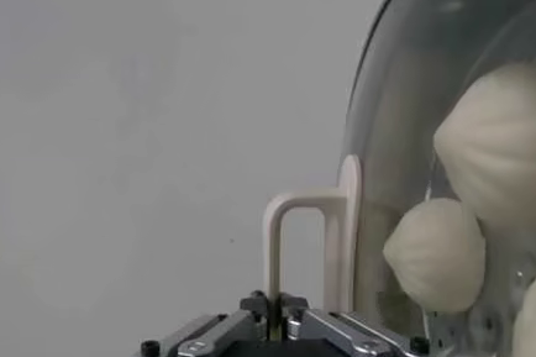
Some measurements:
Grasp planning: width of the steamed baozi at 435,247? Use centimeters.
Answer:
5.8
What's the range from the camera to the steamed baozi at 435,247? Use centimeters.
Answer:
24.5
